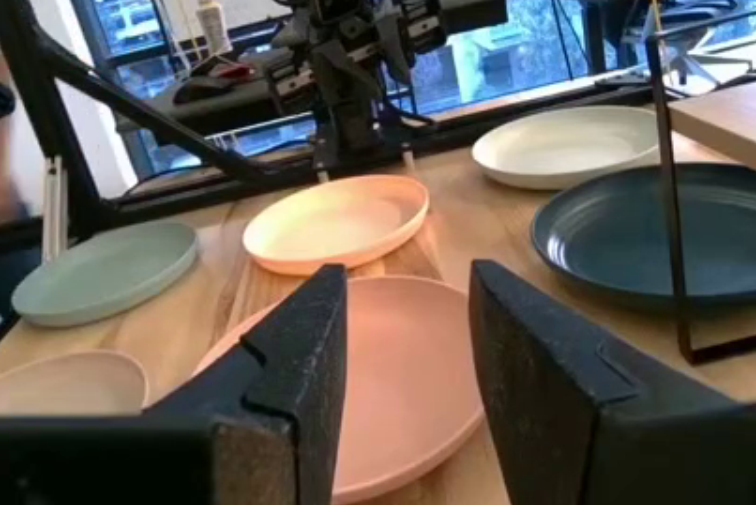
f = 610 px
The estimated depth of the peach plate seen at (90, 382) from the camera is 18 inches.
Compared with the fingertips, the peach plate seen at (90, 382) sits off to the side by 8 inches left.
The gripper's vertical error to the peach plate seen at (90, 382), expressed in its own frame, is 10 inches down.
